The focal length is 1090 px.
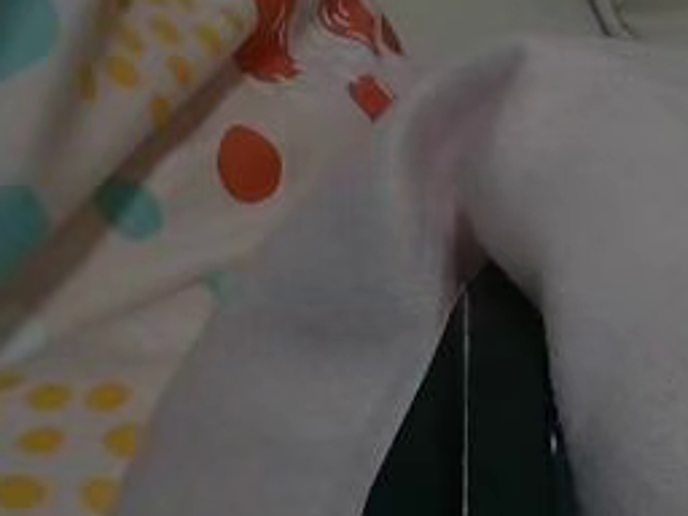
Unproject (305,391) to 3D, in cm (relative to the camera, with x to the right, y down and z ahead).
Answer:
(-0.4, 1.3, 11.0)

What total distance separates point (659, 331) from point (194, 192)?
21.5 cm

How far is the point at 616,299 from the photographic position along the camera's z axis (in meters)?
0.08

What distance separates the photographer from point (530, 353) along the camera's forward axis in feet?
0.29

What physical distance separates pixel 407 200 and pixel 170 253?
164 mm

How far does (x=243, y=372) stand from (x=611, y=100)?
0.154ft

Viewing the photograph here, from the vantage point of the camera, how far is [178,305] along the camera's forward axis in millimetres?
263

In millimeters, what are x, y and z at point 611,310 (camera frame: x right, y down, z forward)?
(20, 4, 80)

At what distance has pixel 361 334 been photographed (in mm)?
111

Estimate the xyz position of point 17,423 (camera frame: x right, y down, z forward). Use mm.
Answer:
(-63, 32, 229)

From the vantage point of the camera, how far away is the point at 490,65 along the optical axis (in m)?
0.11

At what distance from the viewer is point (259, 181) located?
0.29 meters

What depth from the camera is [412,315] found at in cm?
10.9

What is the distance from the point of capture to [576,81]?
0.11 metres

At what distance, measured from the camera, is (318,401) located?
0.355ft
